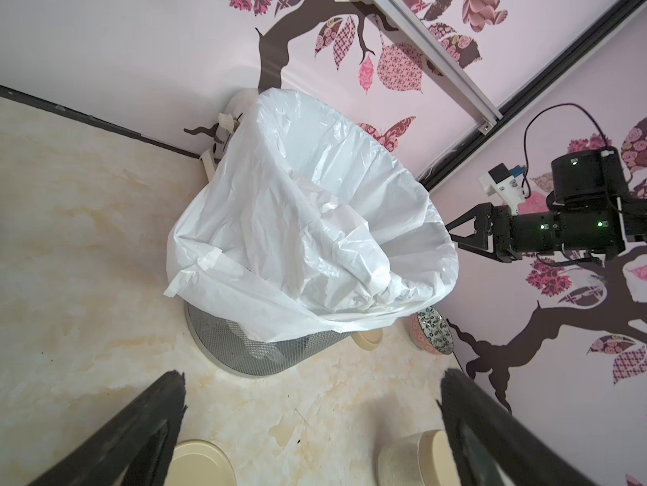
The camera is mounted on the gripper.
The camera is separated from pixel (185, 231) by 0.23 m.
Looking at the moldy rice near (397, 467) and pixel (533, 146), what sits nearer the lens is the moldy rice near (397, 467).
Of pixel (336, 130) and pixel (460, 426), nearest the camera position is pixel (460, 426).
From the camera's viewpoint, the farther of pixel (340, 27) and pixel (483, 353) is pixel (483, 353).
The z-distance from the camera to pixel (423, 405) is 0.56 m.
